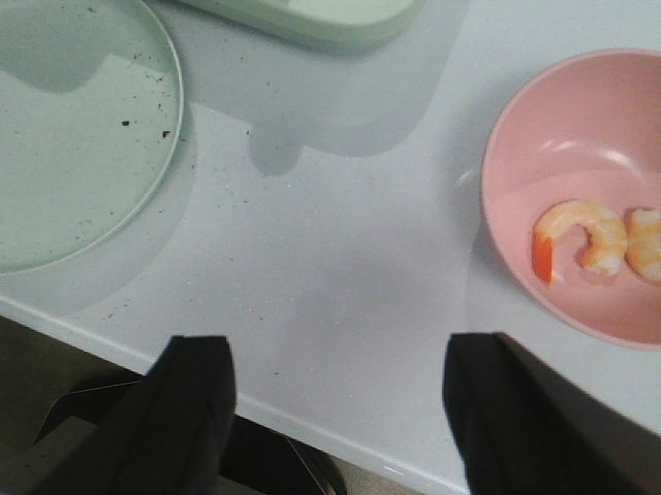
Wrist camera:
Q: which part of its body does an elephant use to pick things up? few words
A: its trunk
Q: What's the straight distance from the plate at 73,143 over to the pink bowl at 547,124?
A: The direct distance between the plate at 73,143 and the pink bowl at 547,124 works out to 26.1 centimeters.
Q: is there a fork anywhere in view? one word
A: No
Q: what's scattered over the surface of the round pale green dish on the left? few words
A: small dark specks
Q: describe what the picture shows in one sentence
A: A wrist camera view of a white table with a pink bowl holding shrimp, a pale green round dish and part of another green item, with dark gripper fingers at the bottom.
